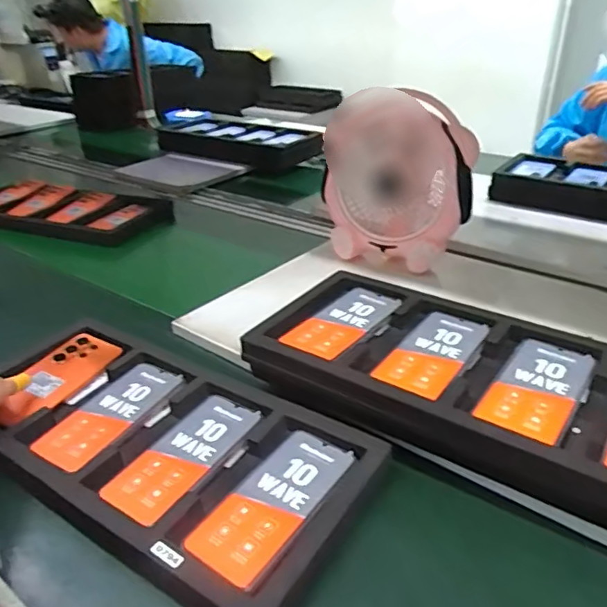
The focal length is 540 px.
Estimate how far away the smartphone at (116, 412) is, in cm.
61.8
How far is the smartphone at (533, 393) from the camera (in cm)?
55.0
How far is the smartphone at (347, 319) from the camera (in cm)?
67.4
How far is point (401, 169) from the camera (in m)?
0.853
